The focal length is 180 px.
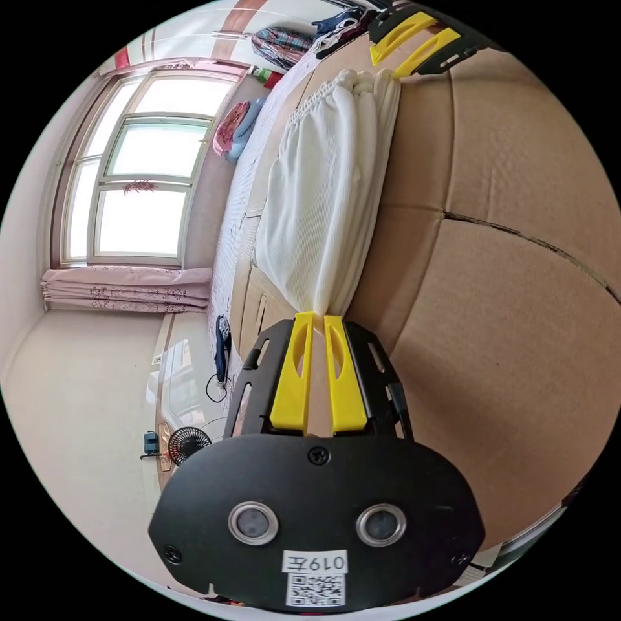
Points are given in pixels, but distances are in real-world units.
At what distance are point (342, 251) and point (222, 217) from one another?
2942 millimetres

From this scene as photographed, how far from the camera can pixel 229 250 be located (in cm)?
140.7

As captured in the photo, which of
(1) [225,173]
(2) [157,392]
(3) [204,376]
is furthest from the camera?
(1) [225,173]

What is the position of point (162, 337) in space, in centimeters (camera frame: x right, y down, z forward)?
(-194.5, 29.0, 187.6)

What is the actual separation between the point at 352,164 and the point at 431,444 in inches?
11.98

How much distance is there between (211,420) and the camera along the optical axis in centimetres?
118.5

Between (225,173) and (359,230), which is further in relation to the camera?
(225,173)

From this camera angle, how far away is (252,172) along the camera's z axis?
3.315ft

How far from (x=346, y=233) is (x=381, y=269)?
2.25 inches

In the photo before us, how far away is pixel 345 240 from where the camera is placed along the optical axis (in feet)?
0.631

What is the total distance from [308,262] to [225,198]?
10.021 ft

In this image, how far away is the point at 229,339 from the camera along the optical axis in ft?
3.889

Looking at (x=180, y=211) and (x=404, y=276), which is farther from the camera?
(x=180, y=211)

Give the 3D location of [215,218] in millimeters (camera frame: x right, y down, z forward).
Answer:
(-1547, -1539, 2431)

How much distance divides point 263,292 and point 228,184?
112.68 inches

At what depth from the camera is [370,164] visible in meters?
0.155

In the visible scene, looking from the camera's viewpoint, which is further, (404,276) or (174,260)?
(174,260)

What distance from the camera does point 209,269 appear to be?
256.6cm

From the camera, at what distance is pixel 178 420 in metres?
1.033

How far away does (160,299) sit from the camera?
7.400 ft

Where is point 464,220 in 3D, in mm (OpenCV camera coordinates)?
(135, -85, 115)

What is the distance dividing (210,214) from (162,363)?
2289 mm

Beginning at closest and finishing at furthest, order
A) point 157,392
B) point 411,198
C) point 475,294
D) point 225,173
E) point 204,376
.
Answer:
1. point 475,294
2. point 411,198
3. point 157,392
4. point 204,376
5. point 225,173
